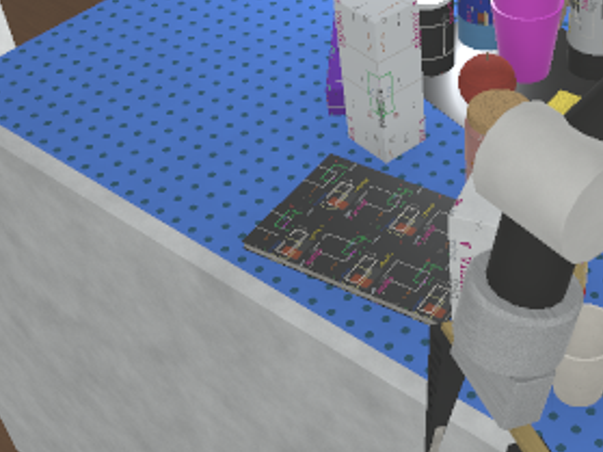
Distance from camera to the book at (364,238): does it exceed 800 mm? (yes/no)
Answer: yes
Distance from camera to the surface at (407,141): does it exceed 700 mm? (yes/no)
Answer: yes
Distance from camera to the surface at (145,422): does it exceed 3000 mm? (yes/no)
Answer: no
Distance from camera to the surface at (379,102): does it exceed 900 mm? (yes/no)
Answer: yes
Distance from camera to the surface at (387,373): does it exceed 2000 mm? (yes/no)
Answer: no
